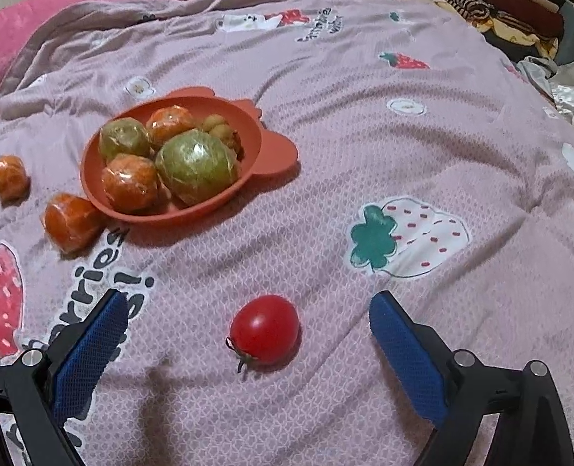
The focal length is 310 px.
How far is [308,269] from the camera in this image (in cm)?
15.5

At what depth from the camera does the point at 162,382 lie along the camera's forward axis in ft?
0.394

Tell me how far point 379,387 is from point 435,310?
48 mm

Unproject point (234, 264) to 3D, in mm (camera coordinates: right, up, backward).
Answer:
(-27, -17, -157)

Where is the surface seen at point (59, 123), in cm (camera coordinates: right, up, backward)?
(-25.0, 11.9, -25.3)

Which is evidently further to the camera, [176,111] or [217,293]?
[176,111]

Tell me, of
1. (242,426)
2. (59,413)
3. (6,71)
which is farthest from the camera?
(6,71)

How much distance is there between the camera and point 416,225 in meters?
0.166

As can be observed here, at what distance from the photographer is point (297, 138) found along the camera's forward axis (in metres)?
0.220

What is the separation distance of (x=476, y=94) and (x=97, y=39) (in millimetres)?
554

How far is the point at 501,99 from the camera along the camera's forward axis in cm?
26.4

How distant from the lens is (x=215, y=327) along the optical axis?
5.53 inches

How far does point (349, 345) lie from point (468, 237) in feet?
0.316

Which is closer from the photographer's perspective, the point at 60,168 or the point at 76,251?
the point at 76,251

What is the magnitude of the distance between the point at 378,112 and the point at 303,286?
0.166 metres

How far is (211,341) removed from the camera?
0.136m

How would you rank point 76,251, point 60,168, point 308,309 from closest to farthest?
point 308,309 → point 76,251 → point 60,168

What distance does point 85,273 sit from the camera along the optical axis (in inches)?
6.06

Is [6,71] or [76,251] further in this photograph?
[6,71]

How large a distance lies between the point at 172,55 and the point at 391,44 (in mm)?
306

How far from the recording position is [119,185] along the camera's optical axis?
164 mm

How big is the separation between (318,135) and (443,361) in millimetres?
184

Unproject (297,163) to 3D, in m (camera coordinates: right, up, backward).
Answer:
(0.007, 0.045, -0.195)
